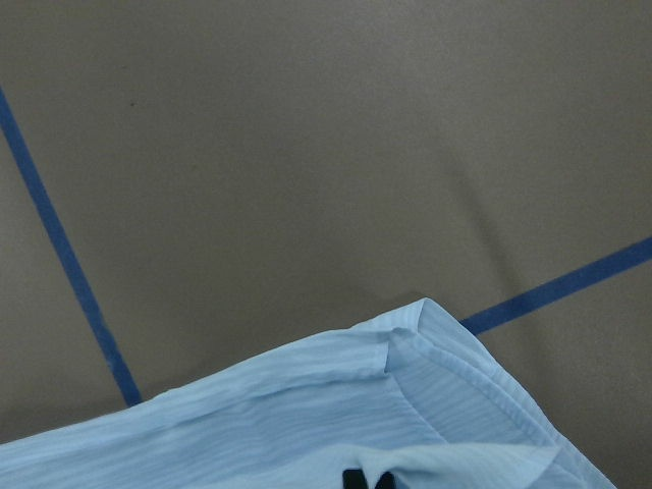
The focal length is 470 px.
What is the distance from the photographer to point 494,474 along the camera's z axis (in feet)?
0.62

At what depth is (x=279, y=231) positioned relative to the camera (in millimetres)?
247

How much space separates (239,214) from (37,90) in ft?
0.46

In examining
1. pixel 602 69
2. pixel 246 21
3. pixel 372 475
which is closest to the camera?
pixel 372 475

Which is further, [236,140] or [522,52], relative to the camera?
[236,140]

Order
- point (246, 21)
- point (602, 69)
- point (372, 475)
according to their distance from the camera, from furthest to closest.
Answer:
point (246, 21) → point (602, 69) → point (372, 475)

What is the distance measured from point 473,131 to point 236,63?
0.421 feet

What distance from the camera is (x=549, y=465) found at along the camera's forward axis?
8.70 inches

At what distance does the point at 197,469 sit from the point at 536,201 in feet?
0.73

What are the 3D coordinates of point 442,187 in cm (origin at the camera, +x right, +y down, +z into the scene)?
(5.7, -2.7, 23.3)

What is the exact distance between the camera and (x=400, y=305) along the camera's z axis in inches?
9.30

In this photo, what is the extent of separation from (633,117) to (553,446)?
0.16 metres

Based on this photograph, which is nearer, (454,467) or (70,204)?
(454,467)

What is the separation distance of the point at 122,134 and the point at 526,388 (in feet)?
0.82

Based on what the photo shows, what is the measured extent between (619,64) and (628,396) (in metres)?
0.16

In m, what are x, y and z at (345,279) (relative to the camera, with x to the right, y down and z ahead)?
(0.009, 0.019, 0.241)

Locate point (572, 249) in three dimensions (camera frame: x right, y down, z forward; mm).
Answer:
(115, 3, 222)

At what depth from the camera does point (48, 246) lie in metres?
0.27

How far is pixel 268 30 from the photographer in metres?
0.25

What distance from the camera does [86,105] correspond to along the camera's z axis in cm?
26.4

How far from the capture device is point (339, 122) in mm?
243

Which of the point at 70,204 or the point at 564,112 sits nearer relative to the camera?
the point at 564,112

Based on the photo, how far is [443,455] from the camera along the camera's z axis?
182 mm
